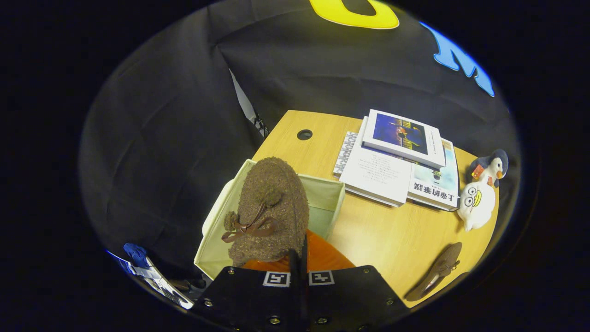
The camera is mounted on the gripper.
> Order the spot at pixel 392,121 and the spot at pixel 183,243 by distance to the camera: which is closest?
Should be the spot at pixel 392,121.
> camera to the spot at pixel 410,139 longer than camera to the spot at pixel 256,101? Answer yes or no.
no
> In this picture, how far from the camera is the spot at pixel 244,115?
Roughly 796 mm from the viewpoint.
> Give the depth of the spot at pixel 359,172 relative to the camera.
I'd estimate 330 mm.
> The spot at pixel 364,177 — depth?
It's roughly 321 mm from the lens.
> Measure how far the spot at pixel 359,172 and the spot at pixel 256,101 are from each other.
~723 mm
